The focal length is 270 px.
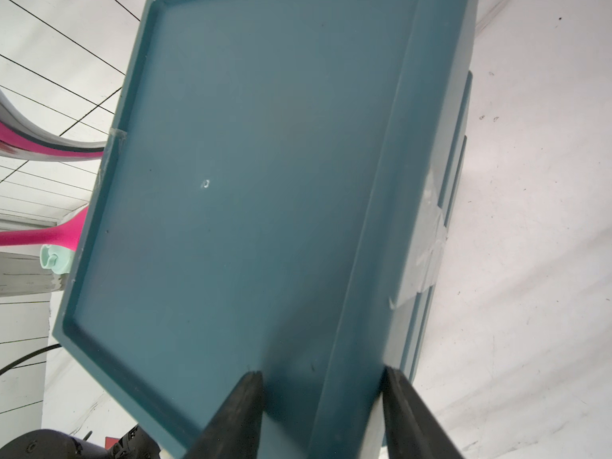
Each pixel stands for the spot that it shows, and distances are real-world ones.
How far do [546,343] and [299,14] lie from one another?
297 mm

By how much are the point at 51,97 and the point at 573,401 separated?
664mm

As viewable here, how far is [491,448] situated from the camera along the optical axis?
226mm

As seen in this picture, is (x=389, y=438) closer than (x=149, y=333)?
Yes

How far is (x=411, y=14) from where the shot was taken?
88mm

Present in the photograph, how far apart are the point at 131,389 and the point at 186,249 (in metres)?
0.065

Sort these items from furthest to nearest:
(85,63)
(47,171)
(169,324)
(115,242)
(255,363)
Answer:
(47,171), (85,63), (115,242), (169,324), (255,363)

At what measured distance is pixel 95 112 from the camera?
1.371 ft

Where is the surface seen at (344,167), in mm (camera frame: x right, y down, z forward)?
(14, -20, 93)

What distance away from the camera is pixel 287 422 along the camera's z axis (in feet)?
0.296

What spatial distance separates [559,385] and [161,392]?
0.298 m

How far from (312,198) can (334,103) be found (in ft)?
0.111

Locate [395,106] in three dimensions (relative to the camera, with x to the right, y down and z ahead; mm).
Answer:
(25, -32, 75)

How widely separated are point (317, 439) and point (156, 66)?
0.195m

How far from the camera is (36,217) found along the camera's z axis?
711 millimetres

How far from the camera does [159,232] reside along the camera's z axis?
5.59 inches

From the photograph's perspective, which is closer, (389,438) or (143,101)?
(389,438)

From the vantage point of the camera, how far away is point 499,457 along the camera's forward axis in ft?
0.727

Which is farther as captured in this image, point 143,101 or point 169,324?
point 143,101

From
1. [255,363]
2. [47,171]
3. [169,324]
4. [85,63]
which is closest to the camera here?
[255,363]

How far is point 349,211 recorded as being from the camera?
90 millimetres

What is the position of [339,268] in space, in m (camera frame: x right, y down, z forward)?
(0.012, 0.012, 0.089)

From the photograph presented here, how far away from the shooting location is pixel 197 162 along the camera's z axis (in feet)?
0.442
